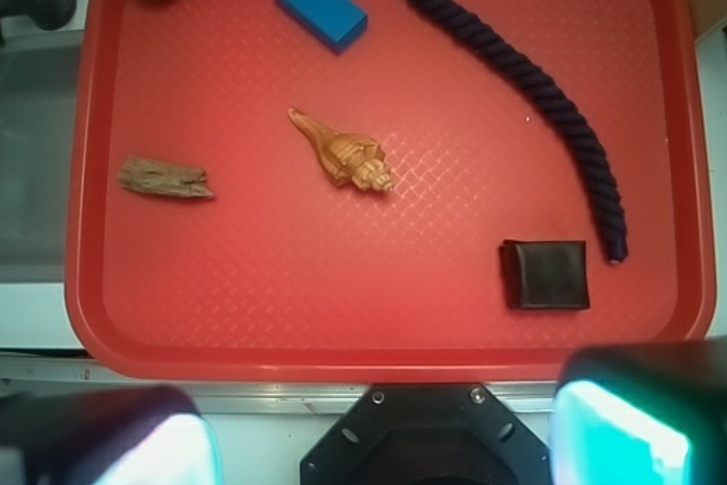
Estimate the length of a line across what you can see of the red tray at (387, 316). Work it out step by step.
True size ≈ 40.7 cm
Opposite edges: (73, 154), (703, 154)
Apparent size = 703 − 73 = 630 px
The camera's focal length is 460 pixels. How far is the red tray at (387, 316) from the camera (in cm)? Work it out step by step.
Depth = focal length × true size / apparent size = 460 × 40.7 / 630 = 29.7 cm
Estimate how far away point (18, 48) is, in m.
0.300
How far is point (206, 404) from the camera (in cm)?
27.9
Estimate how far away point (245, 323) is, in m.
0.288
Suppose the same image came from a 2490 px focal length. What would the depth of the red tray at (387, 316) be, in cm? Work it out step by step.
Depth = focal length × true size / apparent size = 2490 × 40.7 / 630 = 160.9 cm
